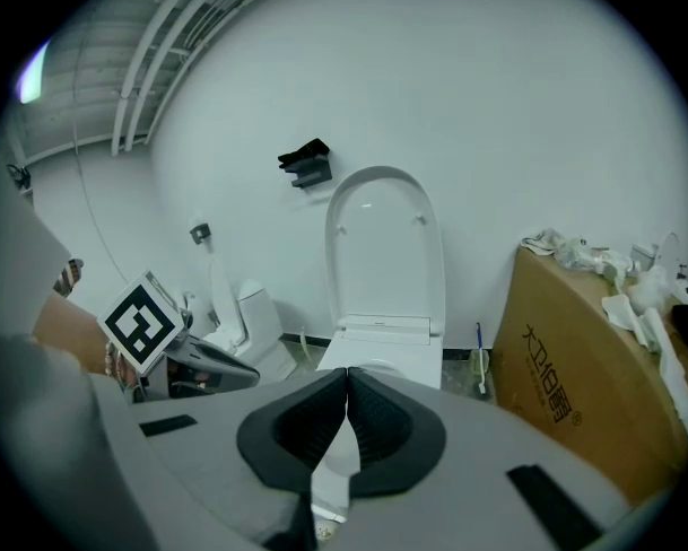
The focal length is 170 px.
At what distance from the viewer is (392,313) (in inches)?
22.05

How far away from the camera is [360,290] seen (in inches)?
23.27

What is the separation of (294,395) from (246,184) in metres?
1.11

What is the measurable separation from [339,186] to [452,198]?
414 mm

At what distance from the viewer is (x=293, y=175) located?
0.73m

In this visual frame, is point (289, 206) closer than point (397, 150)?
No

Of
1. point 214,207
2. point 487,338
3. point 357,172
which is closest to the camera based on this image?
point 357,172

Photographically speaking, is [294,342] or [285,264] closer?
[285,264]

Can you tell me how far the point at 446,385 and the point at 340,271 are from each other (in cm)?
77.3

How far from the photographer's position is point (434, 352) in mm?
430

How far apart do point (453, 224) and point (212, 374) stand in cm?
78.4

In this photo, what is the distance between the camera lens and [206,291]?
157.2 centimetres

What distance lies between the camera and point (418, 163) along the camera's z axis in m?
0.53

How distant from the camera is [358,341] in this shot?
549 millimetres

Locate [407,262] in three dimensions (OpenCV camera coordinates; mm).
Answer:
(194, -41, 501)

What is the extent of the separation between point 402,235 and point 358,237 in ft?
0.46

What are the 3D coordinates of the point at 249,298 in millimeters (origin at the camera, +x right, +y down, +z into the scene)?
(-463, 110, 769)

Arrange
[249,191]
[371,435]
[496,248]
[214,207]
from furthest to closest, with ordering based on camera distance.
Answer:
[214,207], [249,191], [496,248], [371,435]

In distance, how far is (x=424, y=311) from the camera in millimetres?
511

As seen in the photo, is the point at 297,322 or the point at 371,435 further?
the point at 297,322

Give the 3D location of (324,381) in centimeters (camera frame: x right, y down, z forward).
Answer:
(-1.1, 5.9, 8.6)

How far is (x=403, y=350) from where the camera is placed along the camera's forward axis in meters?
0.47

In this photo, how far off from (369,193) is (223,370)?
1.813ft
